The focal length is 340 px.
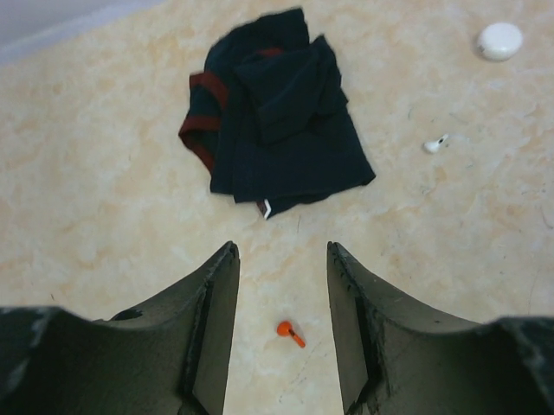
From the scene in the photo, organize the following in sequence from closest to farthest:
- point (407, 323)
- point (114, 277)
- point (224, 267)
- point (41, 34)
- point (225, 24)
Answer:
point (407, 323) → point (224, 267) → point (114, 277) → point (225, 24) → point (41, 34)

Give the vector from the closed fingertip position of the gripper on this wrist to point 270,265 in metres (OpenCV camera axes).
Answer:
(-0.013, 0.044, 0.219)

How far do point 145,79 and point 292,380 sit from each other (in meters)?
0.428

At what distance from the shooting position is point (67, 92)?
0.481 m

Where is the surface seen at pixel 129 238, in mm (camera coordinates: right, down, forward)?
(-180, 36, 398)

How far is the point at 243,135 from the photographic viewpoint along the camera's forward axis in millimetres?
376

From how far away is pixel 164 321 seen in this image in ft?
0.218

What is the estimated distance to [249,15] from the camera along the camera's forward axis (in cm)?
48.8

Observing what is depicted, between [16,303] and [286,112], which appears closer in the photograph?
[286,112]

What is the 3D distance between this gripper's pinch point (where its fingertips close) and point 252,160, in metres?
0.224

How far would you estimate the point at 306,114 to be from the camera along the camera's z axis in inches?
13.88

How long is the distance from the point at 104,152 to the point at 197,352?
0.436m

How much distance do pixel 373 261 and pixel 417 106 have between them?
0.200m

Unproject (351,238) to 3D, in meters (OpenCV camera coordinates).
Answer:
(0.076, 0.033, 0.368)

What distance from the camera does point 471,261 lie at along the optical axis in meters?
0.346

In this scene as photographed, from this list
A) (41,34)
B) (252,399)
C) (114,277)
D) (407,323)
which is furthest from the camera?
(41,34)

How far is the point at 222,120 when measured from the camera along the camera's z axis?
0.381 m

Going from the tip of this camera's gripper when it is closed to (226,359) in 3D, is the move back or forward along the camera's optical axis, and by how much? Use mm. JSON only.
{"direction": "back", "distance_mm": 38}

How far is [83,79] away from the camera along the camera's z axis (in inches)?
19.12

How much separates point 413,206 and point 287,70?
19.9 cm

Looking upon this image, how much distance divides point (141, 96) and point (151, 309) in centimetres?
45.4

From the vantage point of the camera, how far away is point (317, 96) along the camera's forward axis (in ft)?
1.181

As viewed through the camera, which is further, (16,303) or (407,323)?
(16,303)

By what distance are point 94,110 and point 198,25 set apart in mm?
193

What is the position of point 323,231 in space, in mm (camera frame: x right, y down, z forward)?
(46, 26, 374)

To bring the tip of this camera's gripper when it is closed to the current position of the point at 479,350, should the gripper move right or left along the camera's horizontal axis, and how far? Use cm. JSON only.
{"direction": "right", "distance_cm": 2.1}

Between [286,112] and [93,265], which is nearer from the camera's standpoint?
[286,112]
